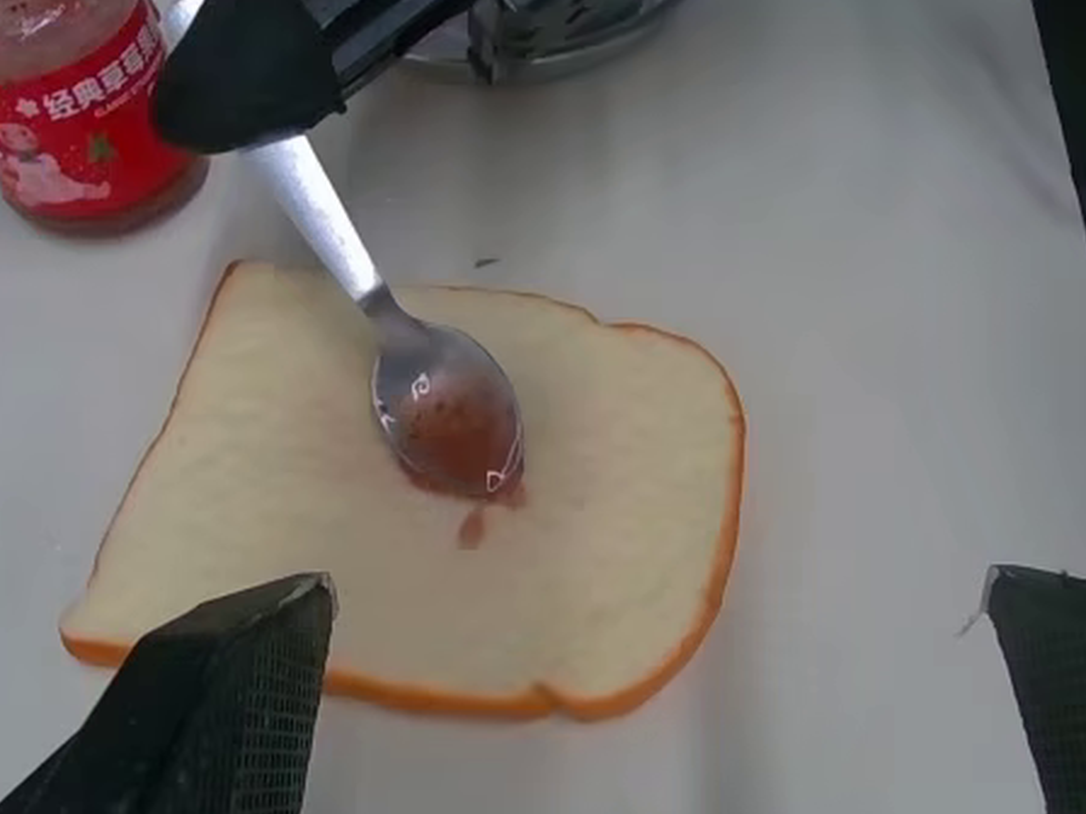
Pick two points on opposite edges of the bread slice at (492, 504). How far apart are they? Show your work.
Real size ≈ 13.8 cm
Endpoints: (150, 454), (735, 541)
Apparent size = sqrt((735 - 150)^2 + (541 - 454)^2) = 591 px
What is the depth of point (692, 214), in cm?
27.0
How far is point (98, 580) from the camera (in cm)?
21.5
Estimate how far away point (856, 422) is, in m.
0.235
